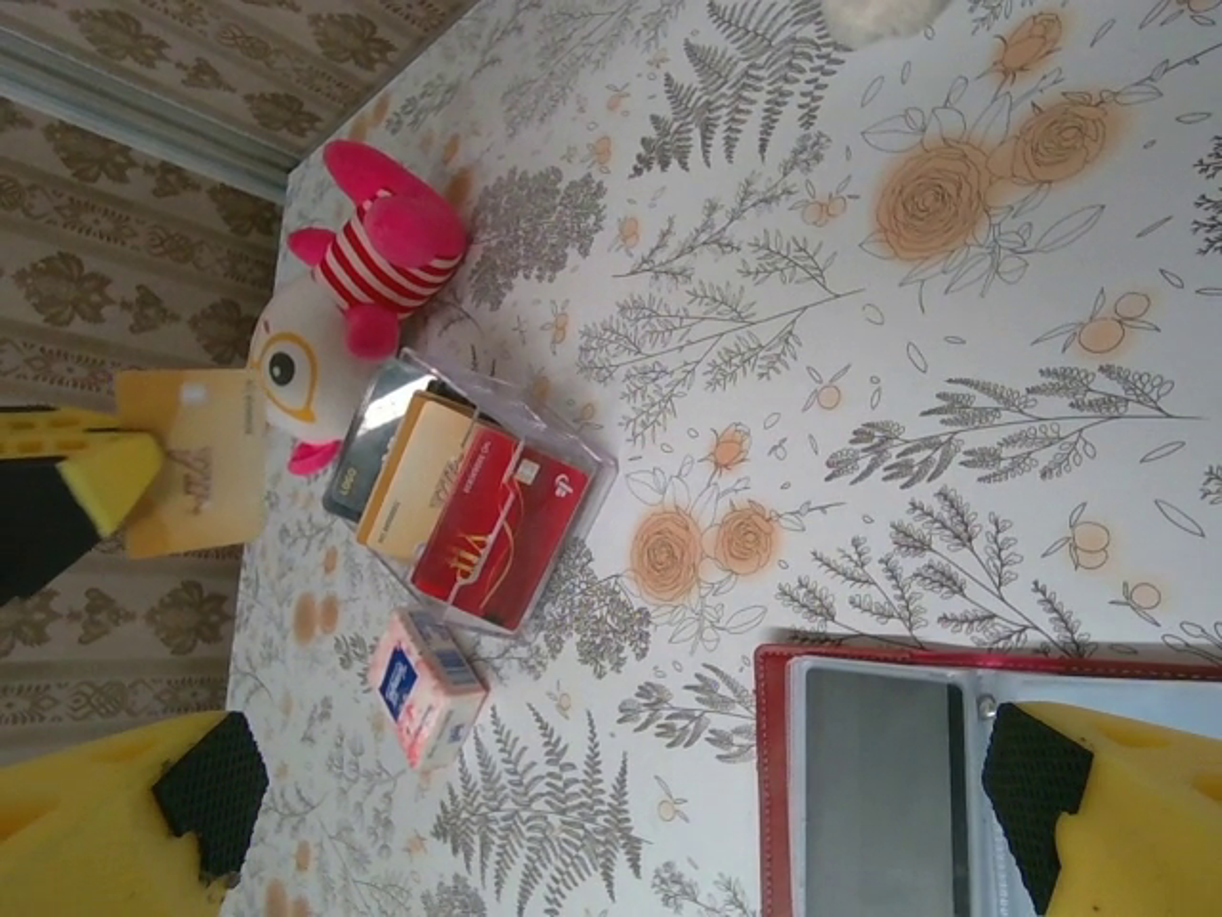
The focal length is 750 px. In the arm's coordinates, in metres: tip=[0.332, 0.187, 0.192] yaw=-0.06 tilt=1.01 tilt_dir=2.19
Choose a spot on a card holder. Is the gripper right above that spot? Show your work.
Card holder: at (879, 755)
Where the gripper would land: (1054, 694)
Gap right in the picture: about -0.052 m
Gap up in the picture: about -0.018 m
Picture right, in the arm's axes = (cos(yaw), sin(yaw)) = (cos(-0.06), sin(-0.06)) = (0.998, -0.060)
Picture up, in the arm's axes = (-sin(yaw), cos(yaw)) = (0.060, 0.998)
Move = gap right * picture right + gap up * picture up = -0.052 * (0.998, -0.060) + (-0.018) * (0.060, 0.998) = (-0.053, -0.015) m
New position = tip + move = (0.332, 0.187) + (-0.053, -0.015) = (0.279, 0.172) m
Distance to move = sqrt((-0.053)^2 + (-0.015)^2) = 0.055 m
Lined up (within 0.02 m)? 0.055 >= 0.02, so no
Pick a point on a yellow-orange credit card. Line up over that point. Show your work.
Yellow-orange credit card: at (191, 488)
Where the gripper would land: (1054, 694)
Gap right in the picture: about -0.265 m
Gap up in the picture: about 0.084 m
Picture right, in the arm's axes = (cos(yaw), sin(yaw)) = (cos(-0.06), sin(-0.06)) = (0.998, -0.060)
Picture up, in the arm's axes = (-sin(yaw), cos(yaw)) = (0.060, 0.998)
Move = gap right * picture right + gap up * picture up = -0.265 * (0.998, -0.060) + 0.084 * (0.060, 0.998) = (-0.259, 0.100) m
New position = tip + move = (0.332, 0.187) + (-0.259, 0.100) = (0.073, 0.287) m
Distance to move = sqrt((-0.259)^2 + 0.100^2) = 0.278 m
Lined up already (within 0.02 m)? 0.278 >= 0.02, so no
